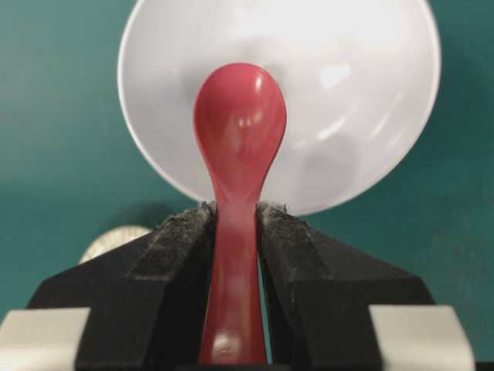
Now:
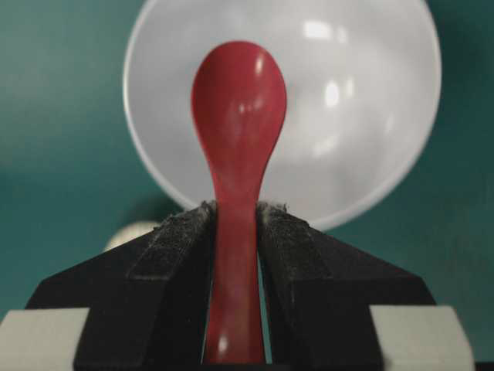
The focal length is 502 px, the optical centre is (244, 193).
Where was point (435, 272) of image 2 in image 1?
[435, 269]
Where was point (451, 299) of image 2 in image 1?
[454, 297]
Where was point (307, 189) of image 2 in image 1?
[303, 177]
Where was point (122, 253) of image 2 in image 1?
on the gripper
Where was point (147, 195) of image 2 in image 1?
[132, 200]
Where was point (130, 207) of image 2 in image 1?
[113, 212]
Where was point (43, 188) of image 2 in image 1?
[20, 195]
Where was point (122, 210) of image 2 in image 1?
[105, 216]
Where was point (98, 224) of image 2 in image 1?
[78, 231]
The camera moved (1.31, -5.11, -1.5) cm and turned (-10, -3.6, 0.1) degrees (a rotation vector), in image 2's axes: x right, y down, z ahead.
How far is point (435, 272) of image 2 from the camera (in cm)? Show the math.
Match in image 1: (435, 269)
Lens distortion: small
With the camera's turn undone = (435, 269) rotated by (10, 3.6, -0.1) degrees = (470, 181)
Parallax in y = 181 - 272 = -91 px
Pixels from centre = 181 - 193 = -12 px
Depth = (focal length * move down - pixels from centre * move ahead) / parallax = (502 * (-5.11) - (-12) * (-1.5)) / (-91) = (-2565.22 - 18) / (-91) = -2583.22 / (-91) = 28.4 cm
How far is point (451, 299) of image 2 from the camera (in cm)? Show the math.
Match in image 1: (454, 297)
Lens distortion: small
With the camera's turn undone = (454, 297) rotated by (10, 3.6, -0.1) degrees = (487, 209)
Parallax in y = 209 - 299 = -90 px
Pixels from centre = 209 - 193 = 16 px
Depth = (focal length * move down - pixels from centre * move ahead) / parallax = (502 * (-5.11) - 16 * (-1.5)) / (-90) = (-2565.22 - (-24)) / (-90) = -2541.22 / (-90) = 28.2 cm
